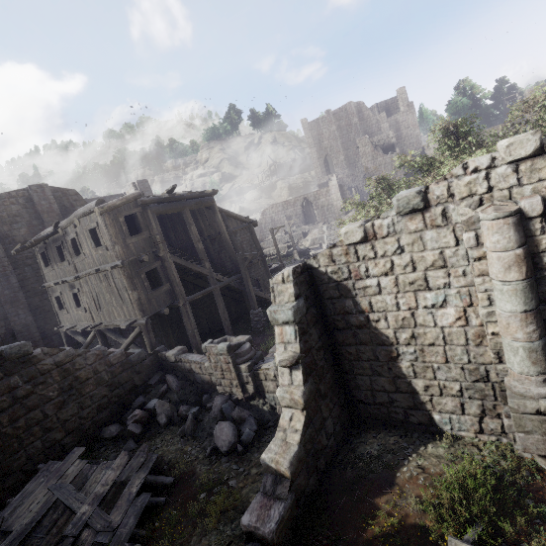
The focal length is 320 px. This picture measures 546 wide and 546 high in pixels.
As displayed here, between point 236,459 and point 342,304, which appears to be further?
point 236,459

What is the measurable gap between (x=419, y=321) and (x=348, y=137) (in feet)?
197

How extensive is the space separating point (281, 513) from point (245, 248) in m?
19.1

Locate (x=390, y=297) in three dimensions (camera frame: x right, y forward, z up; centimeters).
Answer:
(296, 788, -60)

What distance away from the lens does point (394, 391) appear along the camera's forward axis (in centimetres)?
870

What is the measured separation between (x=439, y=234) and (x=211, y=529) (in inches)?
342

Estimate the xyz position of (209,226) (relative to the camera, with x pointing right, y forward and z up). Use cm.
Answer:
(-438, 2201, 330)

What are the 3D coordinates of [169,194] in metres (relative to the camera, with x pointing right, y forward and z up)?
(-5.17, 15.99, 3.99)

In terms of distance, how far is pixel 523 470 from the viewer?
671 cm

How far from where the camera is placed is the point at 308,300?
28.6 feet

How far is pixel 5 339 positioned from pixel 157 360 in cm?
1683

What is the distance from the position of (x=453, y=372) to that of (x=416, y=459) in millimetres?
2322

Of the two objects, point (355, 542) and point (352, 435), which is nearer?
point (355, 542)

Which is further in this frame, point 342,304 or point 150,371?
point 150,371

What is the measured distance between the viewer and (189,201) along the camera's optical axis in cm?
1814

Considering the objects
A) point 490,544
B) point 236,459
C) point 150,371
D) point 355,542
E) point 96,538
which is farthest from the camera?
point 150,371

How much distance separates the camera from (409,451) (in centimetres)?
811

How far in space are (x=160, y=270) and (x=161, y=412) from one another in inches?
267

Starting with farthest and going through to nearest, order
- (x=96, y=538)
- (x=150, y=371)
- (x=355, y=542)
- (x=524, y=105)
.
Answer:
(x=150, y=371)
(x=524, y=105)
(x=96, y=538)
(x=355, y=542)

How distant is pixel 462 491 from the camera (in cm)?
643

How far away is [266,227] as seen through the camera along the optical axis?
1919 inches

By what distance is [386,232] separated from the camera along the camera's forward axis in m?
7.40

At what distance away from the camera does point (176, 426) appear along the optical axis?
12.3m
